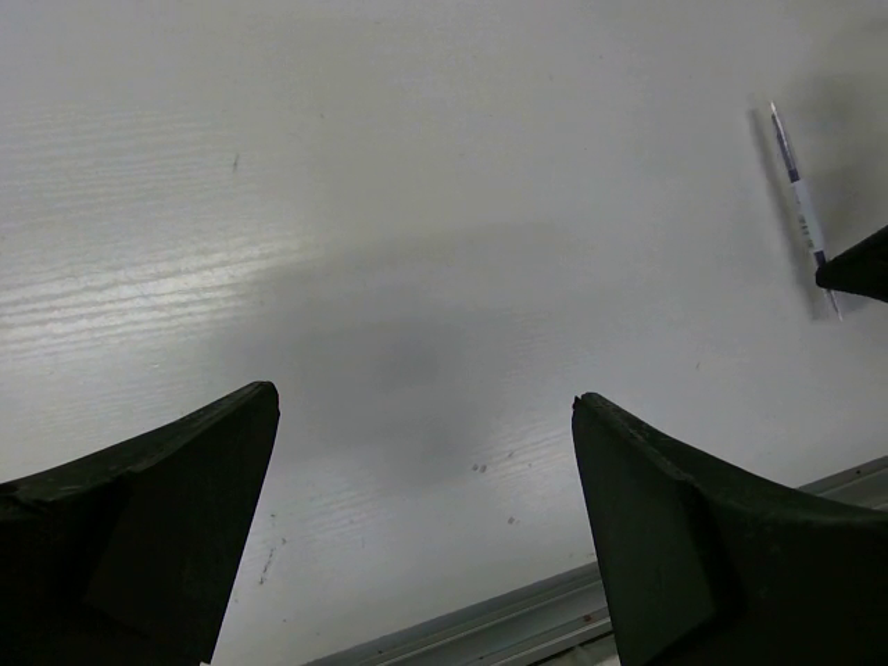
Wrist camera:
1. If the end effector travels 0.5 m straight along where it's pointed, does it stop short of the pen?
No
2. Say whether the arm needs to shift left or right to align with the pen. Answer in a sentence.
Relative to my fingers, the pen is on my right.
